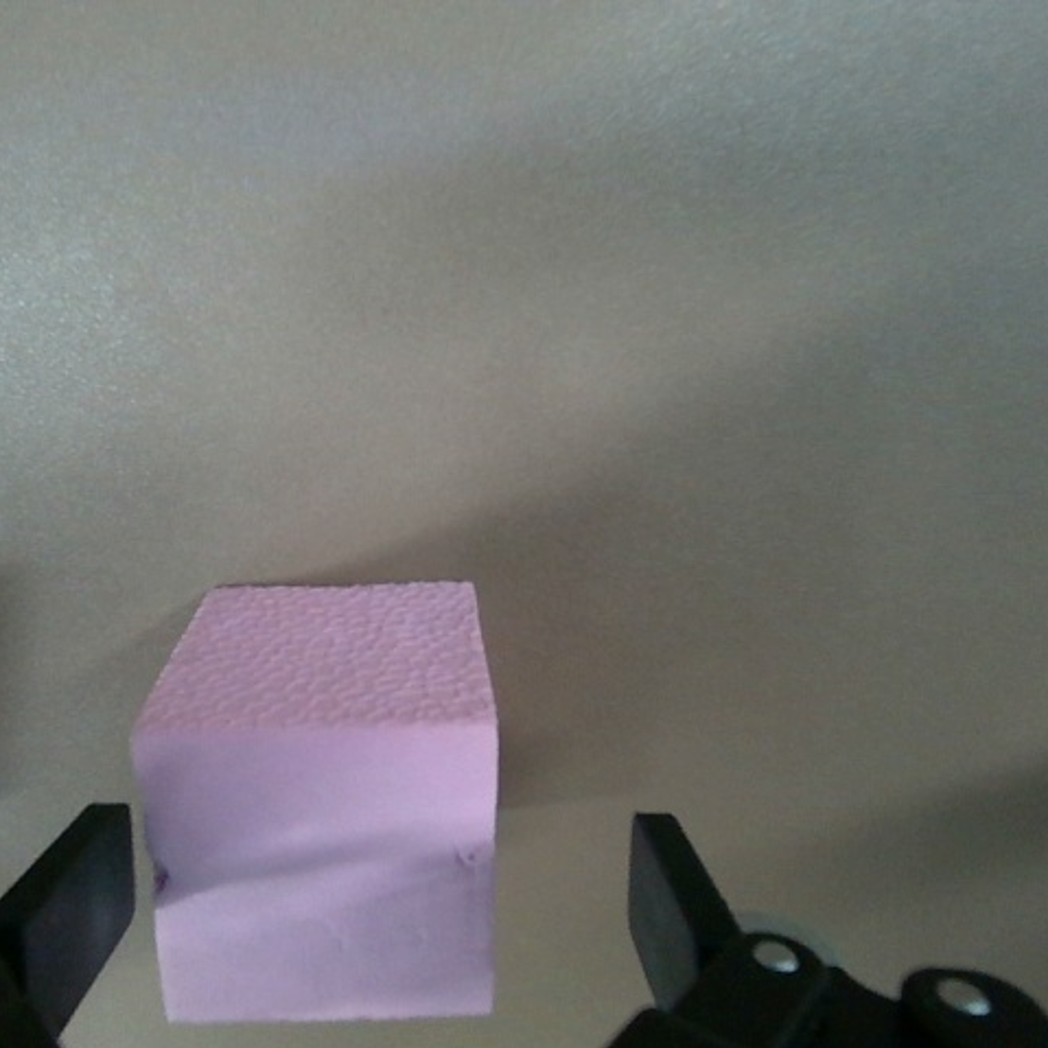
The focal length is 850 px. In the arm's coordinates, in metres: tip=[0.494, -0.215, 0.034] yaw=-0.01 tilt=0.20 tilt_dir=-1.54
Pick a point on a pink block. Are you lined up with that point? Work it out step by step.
Pink block: at (318, 806)
Where the gripper would land: (382, 855)
Offset right in the image ≈ -0.009 m
Offset up in the image ≈ 0.024 m
Image right, in the arm's axes = (cos(yaw), sin(yaw)) = (cos(-0.01), sin(-0.01)) = (1.000, -0.010)
Image up, in the arm's axes = (-sin(yaw), cos(yaw)) = (0.010, 1.000)
Move = offset right × image right + offset up × image up = -0.009 × (1.000, -0.010) + 0.024 × (0.010, 1.000) = (-0.009, 0.024) m
Goal = tip + move = (0.494, -0.215) + (-0.009, 0.024) = (0.485, -0.191) m
Length of the move = √((-0.009)² + 0.024²) = 0.026 m
Lined up (within 0.02 m)? 0.026 ≥ 0.02, so no
